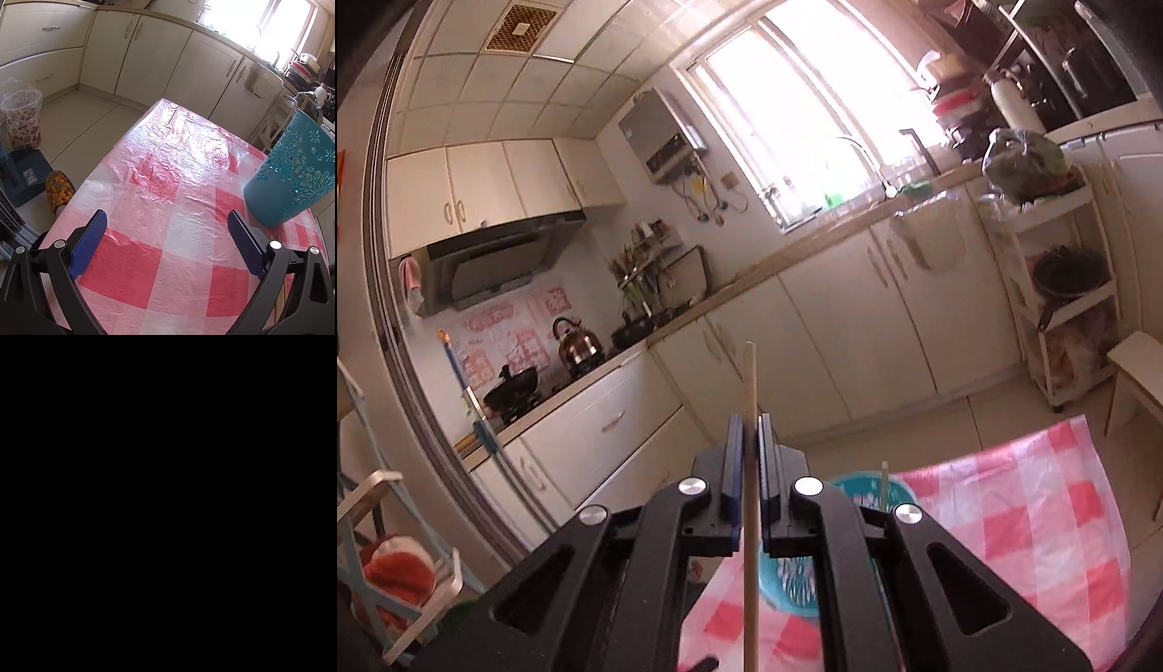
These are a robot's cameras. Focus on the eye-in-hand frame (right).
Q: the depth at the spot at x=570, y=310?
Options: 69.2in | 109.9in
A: 69.2in
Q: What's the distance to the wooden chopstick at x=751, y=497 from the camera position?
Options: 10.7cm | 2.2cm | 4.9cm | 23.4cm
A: 10.7cm
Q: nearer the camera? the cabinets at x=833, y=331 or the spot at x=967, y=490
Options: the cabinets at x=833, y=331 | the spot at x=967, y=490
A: the spot at x=967, y=490
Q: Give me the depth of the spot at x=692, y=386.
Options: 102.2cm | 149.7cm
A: 149.7cm
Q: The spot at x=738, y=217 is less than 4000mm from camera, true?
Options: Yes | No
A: Yes
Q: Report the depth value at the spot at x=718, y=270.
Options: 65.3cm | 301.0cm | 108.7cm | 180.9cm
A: 180.9cm
